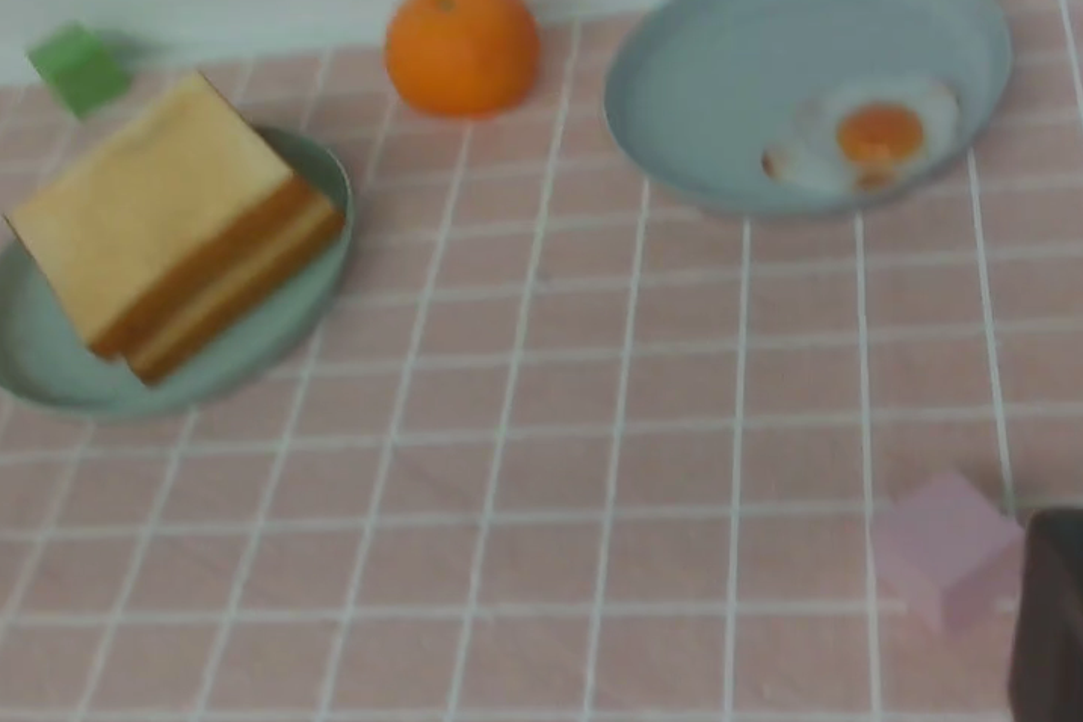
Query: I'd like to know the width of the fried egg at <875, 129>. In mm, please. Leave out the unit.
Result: 74
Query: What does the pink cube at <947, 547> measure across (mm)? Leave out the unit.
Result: 42
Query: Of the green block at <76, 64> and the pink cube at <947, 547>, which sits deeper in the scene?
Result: green block
